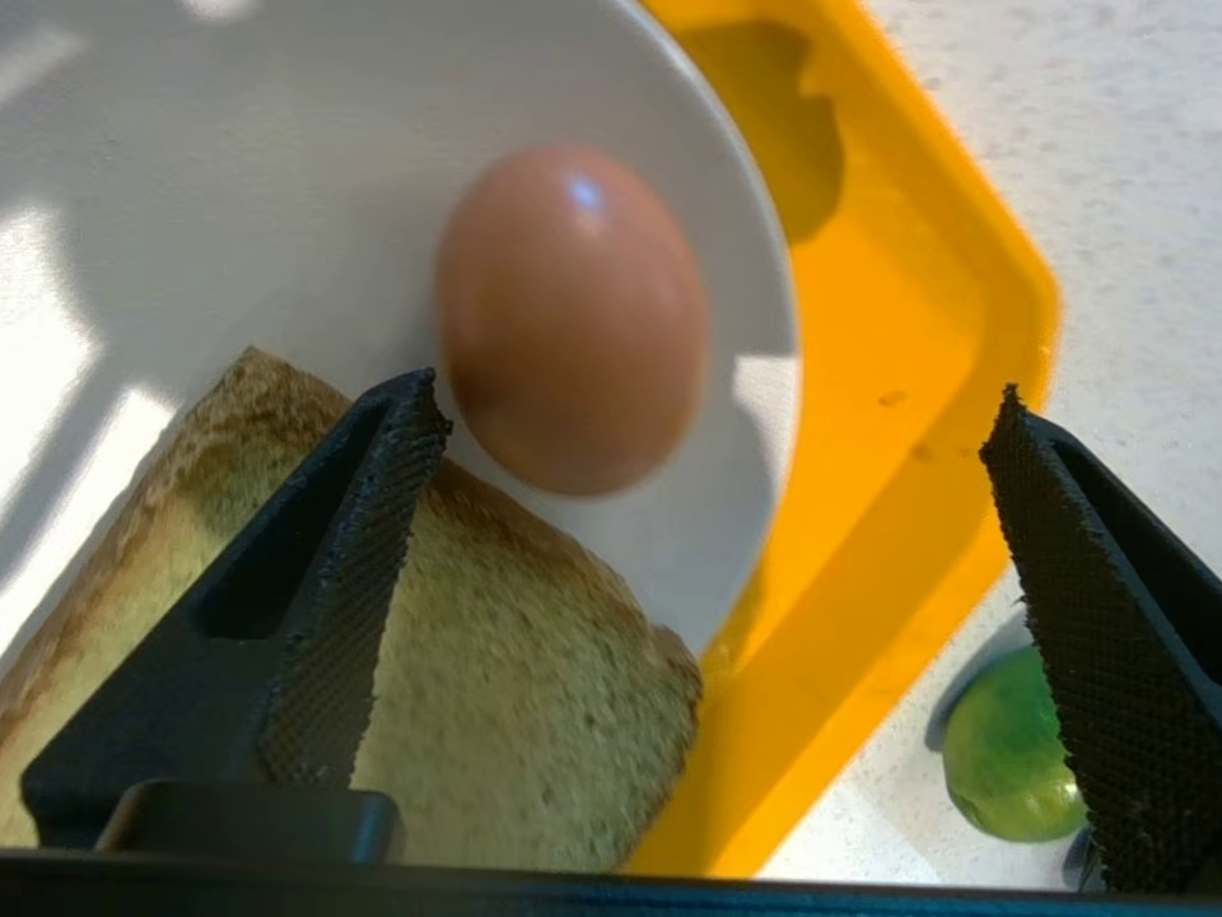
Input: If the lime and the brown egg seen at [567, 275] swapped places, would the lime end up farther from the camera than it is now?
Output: no
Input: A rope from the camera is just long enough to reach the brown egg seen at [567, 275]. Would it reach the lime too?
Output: no
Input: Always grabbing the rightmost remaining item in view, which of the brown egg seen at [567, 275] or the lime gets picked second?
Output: the brown egg
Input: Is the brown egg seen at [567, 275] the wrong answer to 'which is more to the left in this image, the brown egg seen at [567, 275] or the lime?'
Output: no
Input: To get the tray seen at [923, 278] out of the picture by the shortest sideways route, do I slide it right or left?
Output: right
